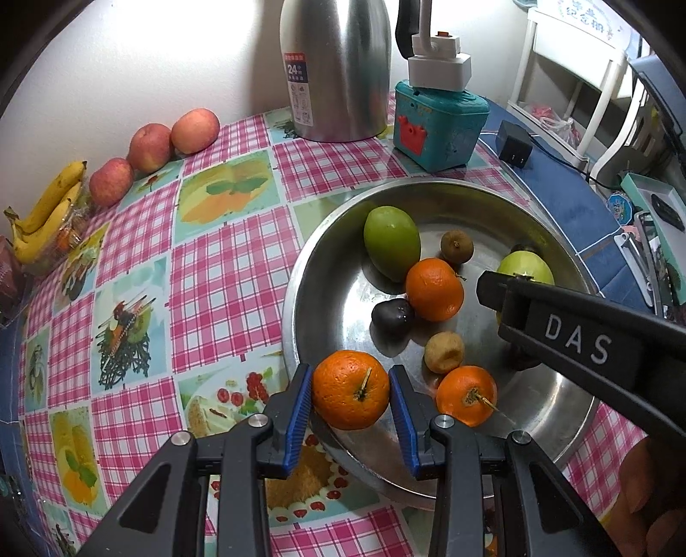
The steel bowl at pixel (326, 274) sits 17.1 cm from the camera.
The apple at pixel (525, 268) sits 11.3 cm from the camera.
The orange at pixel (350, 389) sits 10.6 cm from the camera.
